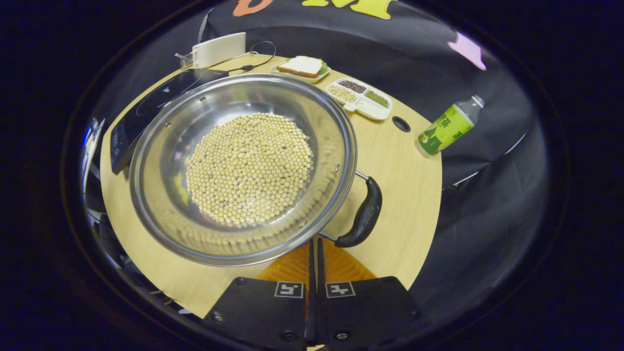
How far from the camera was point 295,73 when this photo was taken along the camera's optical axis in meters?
0.313

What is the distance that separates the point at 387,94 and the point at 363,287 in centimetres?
54.6

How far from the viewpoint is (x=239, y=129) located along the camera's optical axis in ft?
0.678

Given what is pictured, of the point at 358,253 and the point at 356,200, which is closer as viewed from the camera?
the point at 358,253

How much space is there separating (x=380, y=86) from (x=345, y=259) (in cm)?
65.9

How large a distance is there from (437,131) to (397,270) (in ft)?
0.968

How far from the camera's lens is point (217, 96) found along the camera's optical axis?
7.05 inches

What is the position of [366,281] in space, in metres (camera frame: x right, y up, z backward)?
(0.029, -0.064, -0.066)

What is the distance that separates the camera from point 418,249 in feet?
0.631

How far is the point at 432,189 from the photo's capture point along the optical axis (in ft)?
0.826

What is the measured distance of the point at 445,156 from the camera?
0.533 meters

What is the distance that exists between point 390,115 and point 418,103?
0.297m

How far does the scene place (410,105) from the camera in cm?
47.8

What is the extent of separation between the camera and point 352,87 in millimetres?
347

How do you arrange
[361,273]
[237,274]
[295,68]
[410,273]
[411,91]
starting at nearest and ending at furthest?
[361,273] → [237,274] → [410,273] → [295,68] → [411,91]

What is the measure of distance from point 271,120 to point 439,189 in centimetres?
35.8

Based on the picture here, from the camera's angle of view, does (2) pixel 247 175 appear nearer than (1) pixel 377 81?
Yes

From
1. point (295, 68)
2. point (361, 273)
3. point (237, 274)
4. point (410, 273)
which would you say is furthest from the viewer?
point (295, 68)

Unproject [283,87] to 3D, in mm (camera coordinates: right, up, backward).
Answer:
(-42, 148, -184)

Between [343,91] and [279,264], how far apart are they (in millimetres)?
404

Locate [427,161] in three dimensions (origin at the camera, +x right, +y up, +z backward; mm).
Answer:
(260, 45, -286)

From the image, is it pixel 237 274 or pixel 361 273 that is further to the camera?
pixel 237 274

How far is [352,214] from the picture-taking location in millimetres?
206
